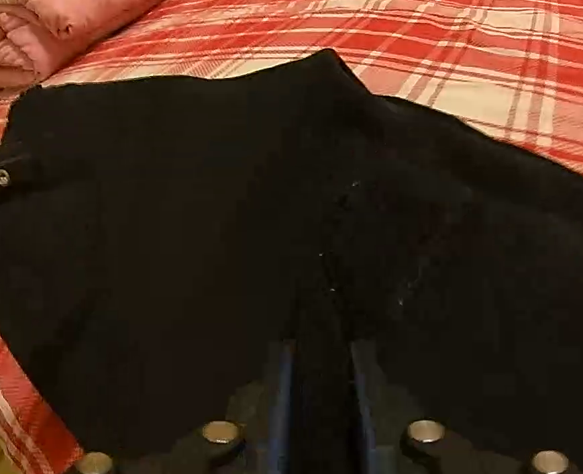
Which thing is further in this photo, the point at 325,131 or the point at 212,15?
the point at 212,15

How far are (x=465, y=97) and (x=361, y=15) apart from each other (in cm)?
18.2

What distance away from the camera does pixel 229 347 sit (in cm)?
13.9

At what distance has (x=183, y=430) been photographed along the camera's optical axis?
12.2 centimetres

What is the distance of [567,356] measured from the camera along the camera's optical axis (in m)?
0.10

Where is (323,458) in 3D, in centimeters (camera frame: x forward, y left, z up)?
(10.5, -0.8, -6.3)

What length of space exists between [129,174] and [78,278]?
67 millimetres

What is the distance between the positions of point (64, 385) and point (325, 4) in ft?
1.38

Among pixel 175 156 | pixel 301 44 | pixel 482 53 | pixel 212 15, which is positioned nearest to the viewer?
pixel 175 156

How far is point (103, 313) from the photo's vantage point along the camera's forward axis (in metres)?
0.16

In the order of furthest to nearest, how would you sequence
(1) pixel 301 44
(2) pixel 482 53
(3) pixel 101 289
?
1. (1) pixel 301 44
2. (2) pixel 482 53
3. (3) pixel 101 289

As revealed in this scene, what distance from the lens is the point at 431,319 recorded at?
122mm

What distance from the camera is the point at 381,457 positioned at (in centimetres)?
6.8

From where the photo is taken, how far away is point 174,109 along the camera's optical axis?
9.29 inches

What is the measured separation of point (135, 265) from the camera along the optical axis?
0.574 feet

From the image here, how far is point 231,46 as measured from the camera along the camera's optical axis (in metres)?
0.37

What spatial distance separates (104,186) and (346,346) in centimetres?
16.6

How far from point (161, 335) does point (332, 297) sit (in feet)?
0.22

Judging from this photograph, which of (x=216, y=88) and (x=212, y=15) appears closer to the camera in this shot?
(x=216, y=88)

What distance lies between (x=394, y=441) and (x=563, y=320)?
74 millimetres

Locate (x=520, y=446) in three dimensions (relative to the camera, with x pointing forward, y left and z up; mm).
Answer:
(90, -63, -58)

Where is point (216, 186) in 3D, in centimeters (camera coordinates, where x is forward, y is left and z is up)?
(18.7, 3.5, 2.3)

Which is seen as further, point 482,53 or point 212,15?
point 212,15
